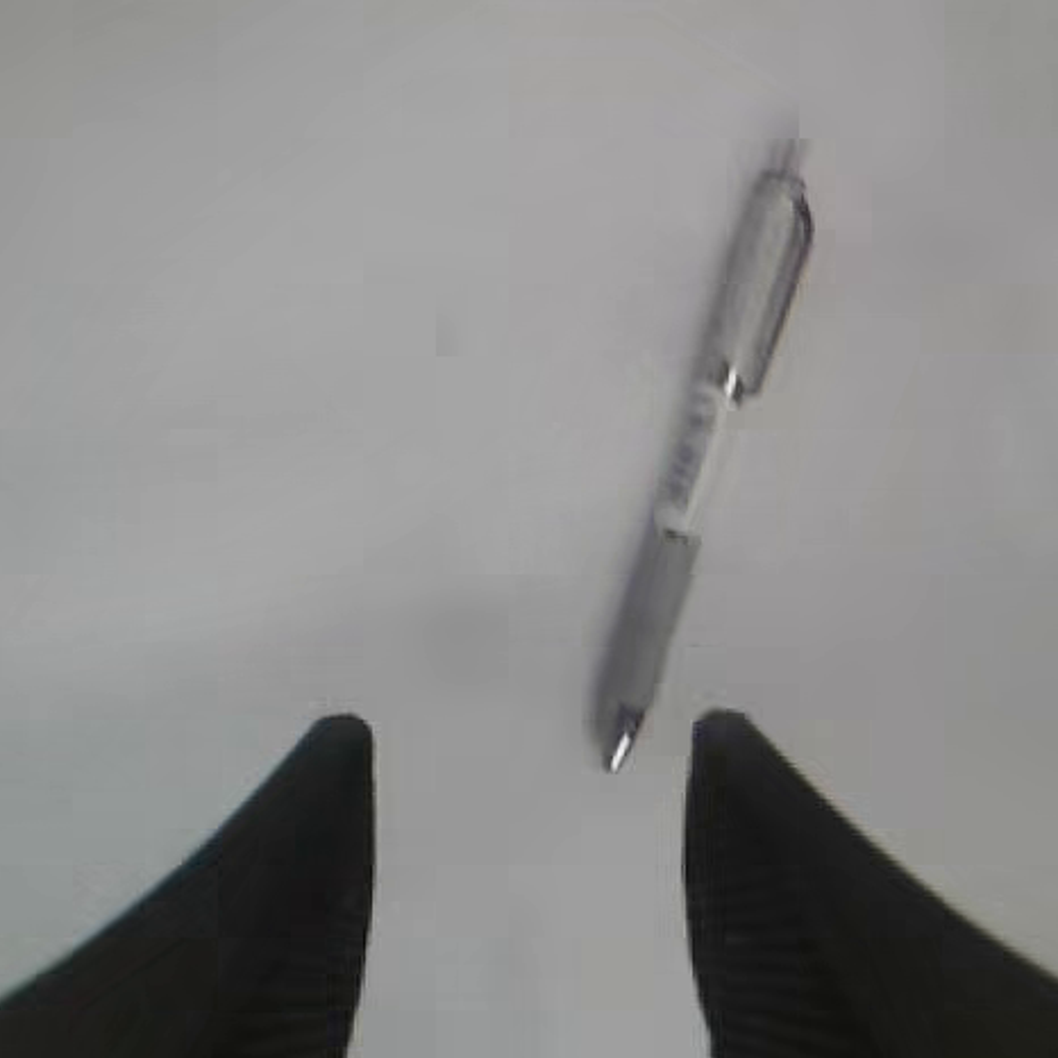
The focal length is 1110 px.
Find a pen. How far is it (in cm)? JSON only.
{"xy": [702, 448], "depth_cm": 24.1}
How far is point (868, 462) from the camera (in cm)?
25.4
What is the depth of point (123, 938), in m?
0.077
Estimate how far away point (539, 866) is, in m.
0.248
